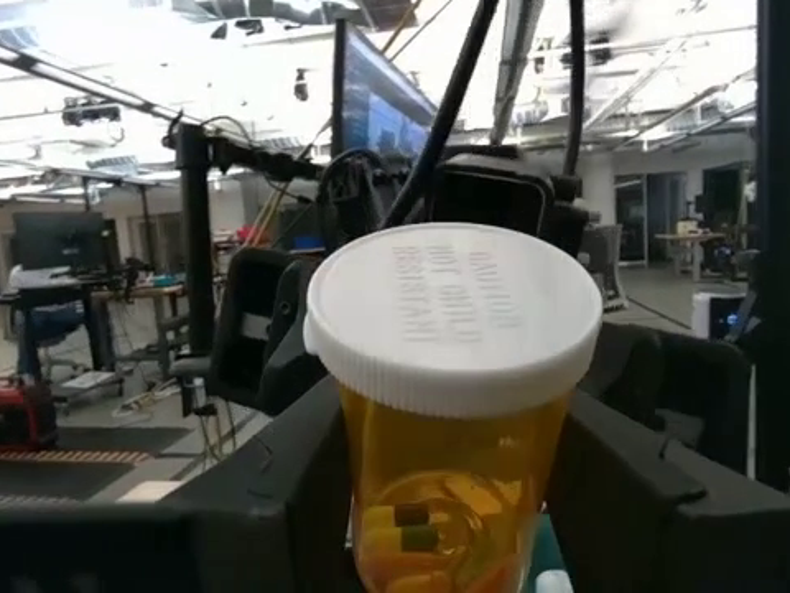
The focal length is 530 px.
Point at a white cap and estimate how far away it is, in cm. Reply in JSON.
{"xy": [455, 307], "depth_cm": 8.1}
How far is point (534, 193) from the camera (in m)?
0.203
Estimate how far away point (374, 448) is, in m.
0.083
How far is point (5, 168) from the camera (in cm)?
500.2
